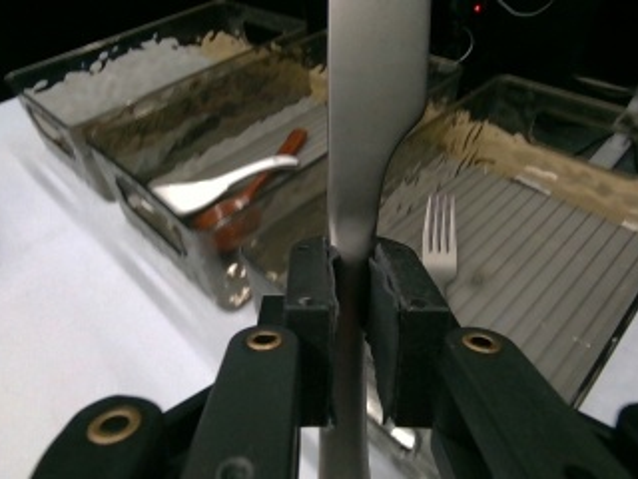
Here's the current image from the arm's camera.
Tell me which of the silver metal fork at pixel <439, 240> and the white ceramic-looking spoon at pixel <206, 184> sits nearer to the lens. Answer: The silver metal fork.
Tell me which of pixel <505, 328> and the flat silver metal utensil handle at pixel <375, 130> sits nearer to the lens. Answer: The flat silver metal utensil handle at pixel <375, 130>.
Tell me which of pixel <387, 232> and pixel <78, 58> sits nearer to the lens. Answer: Pixel <387, 232>.
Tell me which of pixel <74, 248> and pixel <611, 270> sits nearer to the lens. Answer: Pixel <611, 270>.
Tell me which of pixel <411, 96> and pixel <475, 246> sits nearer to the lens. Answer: Pixel <411, 96>.
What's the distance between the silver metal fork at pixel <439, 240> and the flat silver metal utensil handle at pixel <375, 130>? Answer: 9.4 in.
